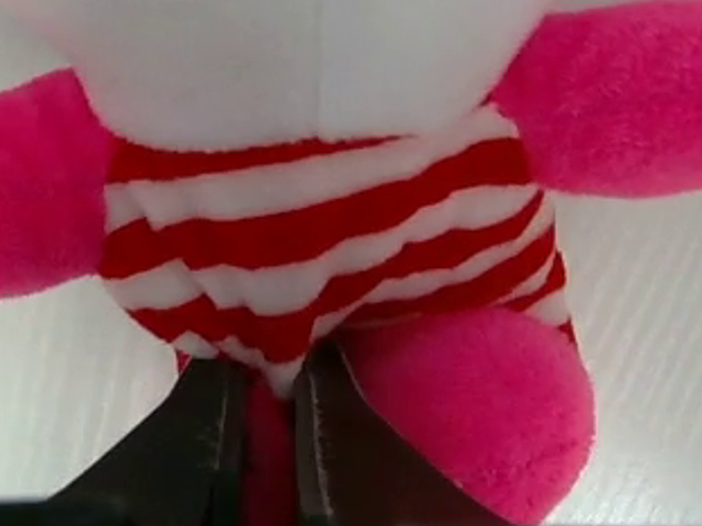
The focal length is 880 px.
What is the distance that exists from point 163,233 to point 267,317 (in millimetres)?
17

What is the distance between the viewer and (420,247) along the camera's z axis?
115mm

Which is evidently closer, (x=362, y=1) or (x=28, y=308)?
(x=362, y=1)

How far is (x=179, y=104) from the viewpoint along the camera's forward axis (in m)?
0.098

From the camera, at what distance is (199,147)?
0.339ft

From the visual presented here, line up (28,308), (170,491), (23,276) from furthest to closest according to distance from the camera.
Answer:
1. (28,308)
2. (23,276)
3. (170,491)

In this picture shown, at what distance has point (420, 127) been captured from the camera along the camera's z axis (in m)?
0.104

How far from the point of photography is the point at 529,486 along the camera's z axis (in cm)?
12.1

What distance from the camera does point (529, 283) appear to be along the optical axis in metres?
0.127

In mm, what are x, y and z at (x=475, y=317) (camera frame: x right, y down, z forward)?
(17, 7, 124)

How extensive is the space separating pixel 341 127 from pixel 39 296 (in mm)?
100

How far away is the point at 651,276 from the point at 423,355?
0.072 meters

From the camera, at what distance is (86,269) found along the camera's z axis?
11.7 centimetres

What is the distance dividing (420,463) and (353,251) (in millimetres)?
31

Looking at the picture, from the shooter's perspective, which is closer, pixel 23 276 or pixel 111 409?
pixel 23 276

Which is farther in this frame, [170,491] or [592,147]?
[592,147]

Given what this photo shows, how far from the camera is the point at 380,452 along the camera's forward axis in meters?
0.091

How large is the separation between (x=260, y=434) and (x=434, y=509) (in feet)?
0.131

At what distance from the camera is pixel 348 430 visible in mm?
97

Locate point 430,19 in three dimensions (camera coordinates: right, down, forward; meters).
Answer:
(0.008, -0.025, 0.091)

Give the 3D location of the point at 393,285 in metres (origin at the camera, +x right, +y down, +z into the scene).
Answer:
(0.005, 0.003, 0.117)

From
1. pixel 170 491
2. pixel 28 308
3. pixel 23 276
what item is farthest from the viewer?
pixel 28 308
